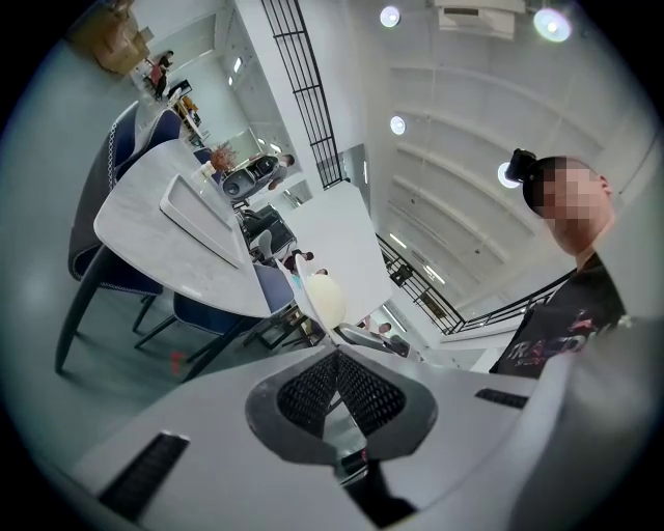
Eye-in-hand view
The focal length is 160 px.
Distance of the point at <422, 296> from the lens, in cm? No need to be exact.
430cm or so.
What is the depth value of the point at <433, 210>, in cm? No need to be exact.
Its depth is about 483cm.
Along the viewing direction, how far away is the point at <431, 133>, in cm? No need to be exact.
Maybe 322cm.
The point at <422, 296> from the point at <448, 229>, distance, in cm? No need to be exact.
Somewhere around 258cm.
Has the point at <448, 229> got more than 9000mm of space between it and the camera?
No
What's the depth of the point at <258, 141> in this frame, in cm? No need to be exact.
About 463cm from the camera.
